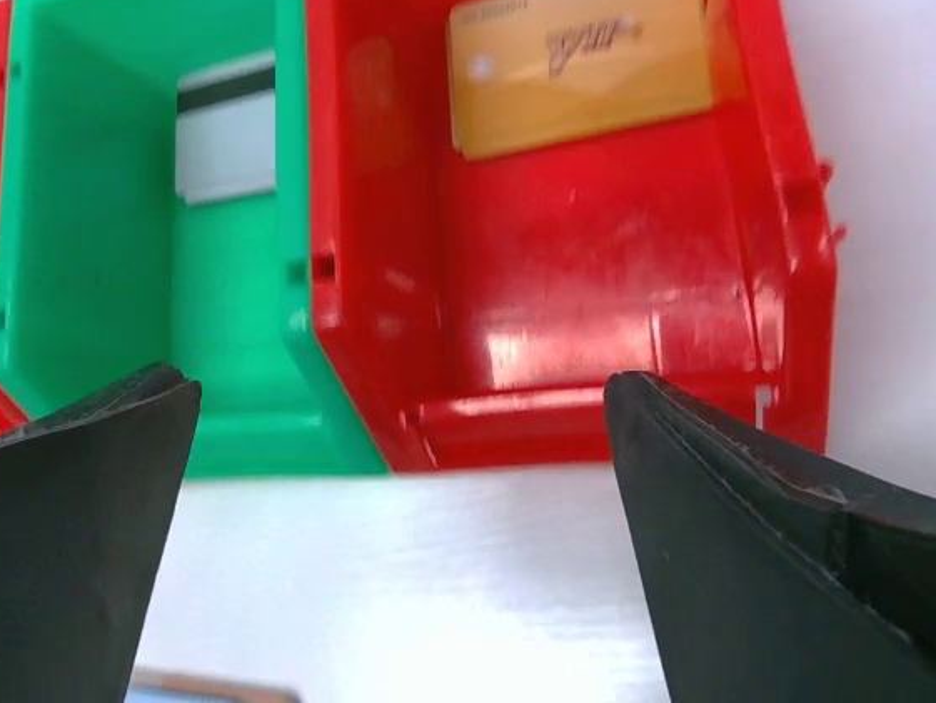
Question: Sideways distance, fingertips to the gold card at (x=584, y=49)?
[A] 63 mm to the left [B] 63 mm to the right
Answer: B

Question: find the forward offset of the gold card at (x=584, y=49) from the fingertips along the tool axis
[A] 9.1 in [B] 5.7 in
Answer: B

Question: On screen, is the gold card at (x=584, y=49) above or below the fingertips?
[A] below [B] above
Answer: B

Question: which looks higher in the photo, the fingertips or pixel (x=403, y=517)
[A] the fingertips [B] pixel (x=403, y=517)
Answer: A

